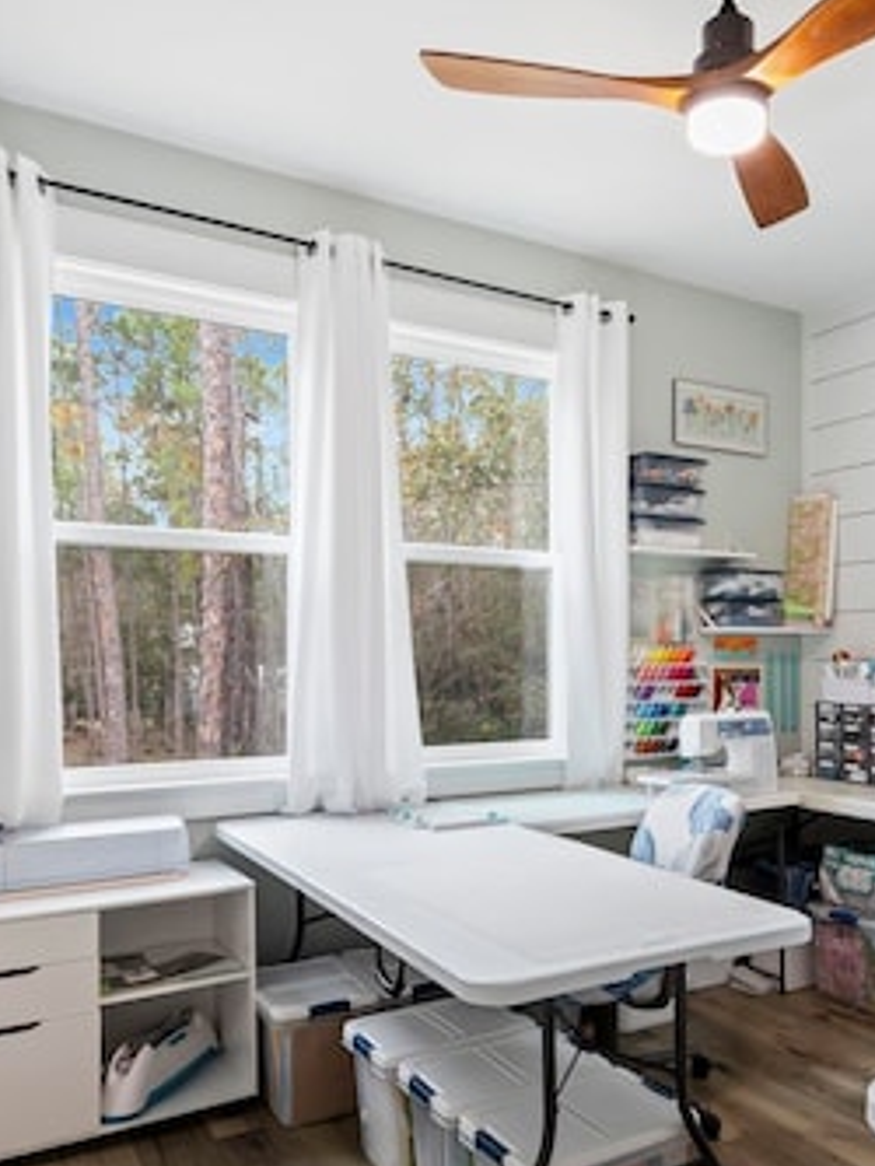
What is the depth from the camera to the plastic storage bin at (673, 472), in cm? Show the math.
Edge pixels: (628, 467), (704, 474)
Actual size across the line of sight ≈ 29.5 cm
Size in pixels = √((704 - 628)² + (474 - 467)²) = 76 px
Focal length ≈ 1000 px
Distance = focal length × actual size / size in pixels = 1000 × 29.5 / 76 = 388.2 cm
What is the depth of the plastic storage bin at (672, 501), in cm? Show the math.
Edge pixels: (629, 500), (704, 508)
Actual size across the line of sight ≈ 29.6 cm
Size in pixels = √((704 - 629)² + (508 - 500)²) = 75 px
Distance = focal length × actual size / size in pixels = 1000 × 29.6 / 75 = 394.7 cm
